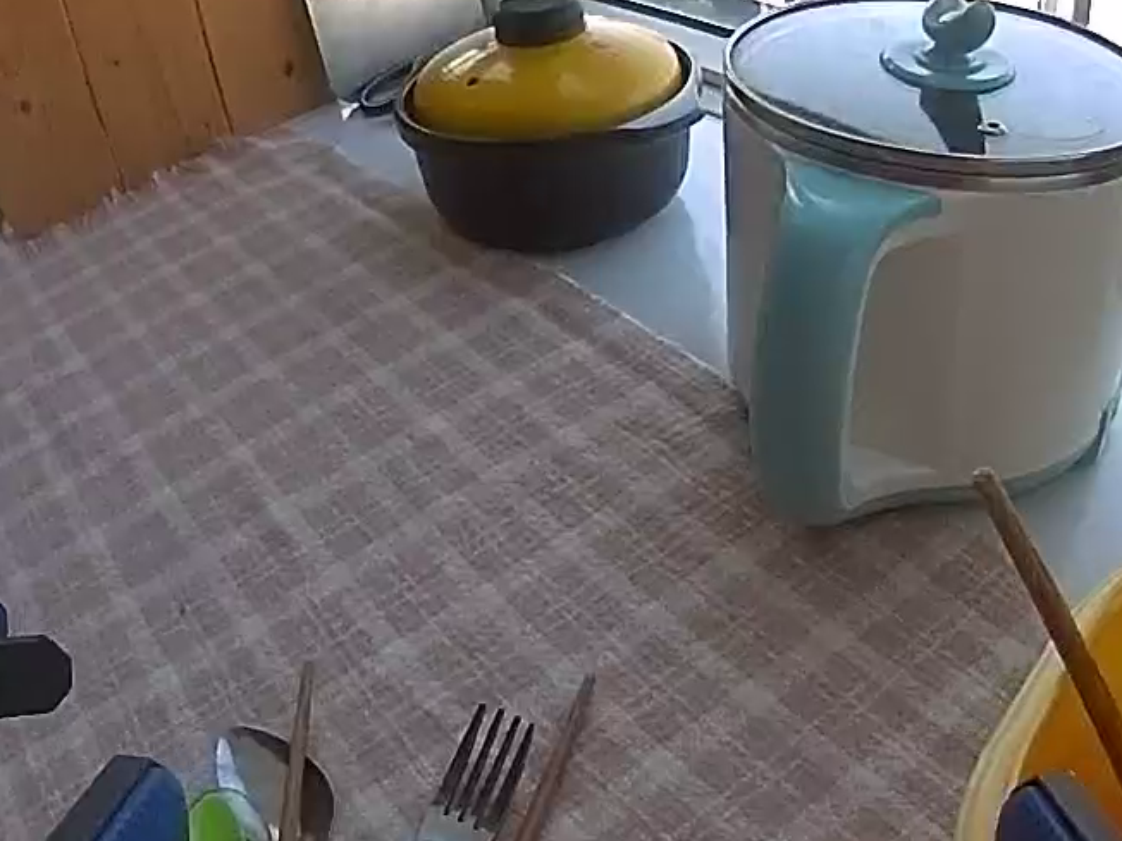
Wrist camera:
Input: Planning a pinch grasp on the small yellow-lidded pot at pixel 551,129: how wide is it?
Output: 6 inches
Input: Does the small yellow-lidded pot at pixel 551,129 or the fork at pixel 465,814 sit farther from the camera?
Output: the small yellow-lidded pot
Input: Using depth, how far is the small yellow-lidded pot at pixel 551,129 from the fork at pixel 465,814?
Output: 13 inches
